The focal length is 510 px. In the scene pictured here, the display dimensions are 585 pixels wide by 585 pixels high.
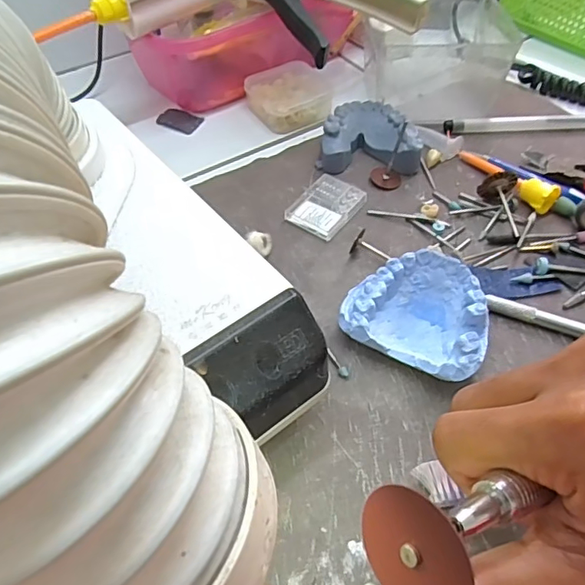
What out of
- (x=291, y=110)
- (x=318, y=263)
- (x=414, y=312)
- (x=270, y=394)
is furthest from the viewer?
(x=291, y=110)

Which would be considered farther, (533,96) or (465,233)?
(533,96)

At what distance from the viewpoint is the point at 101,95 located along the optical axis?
15.86 inches

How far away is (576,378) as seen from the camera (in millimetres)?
147

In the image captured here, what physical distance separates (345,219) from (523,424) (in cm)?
19.5

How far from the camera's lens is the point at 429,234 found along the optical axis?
12.21 inches

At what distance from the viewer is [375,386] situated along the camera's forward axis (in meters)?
0.251

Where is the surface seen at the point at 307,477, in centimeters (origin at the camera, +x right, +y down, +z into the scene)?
(0.7, 8.1, 22.4)

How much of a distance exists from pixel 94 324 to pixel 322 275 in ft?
0.743

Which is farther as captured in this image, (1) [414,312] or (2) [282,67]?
(2) [282,67]

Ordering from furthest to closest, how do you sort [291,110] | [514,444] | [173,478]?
[291,110], [514,444], [173,478]

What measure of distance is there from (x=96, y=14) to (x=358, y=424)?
284 millimetres

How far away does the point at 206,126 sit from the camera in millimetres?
390

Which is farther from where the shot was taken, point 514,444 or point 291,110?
point 291,110

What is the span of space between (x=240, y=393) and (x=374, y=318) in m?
0.093

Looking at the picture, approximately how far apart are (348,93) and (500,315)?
0.235 metres

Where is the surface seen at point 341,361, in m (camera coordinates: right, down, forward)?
(0.025, 0.035, 0.258)

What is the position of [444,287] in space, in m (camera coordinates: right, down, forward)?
(0.077, -0.003, 0.260)

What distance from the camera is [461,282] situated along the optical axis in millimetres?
255

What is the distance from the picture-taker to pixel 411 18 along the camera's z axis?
35.5 centimetres

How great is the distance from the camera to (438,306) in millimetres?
261

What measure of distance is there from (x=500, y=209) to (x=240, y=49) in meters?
0.237

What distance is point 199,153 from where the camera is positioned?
1.211 ft
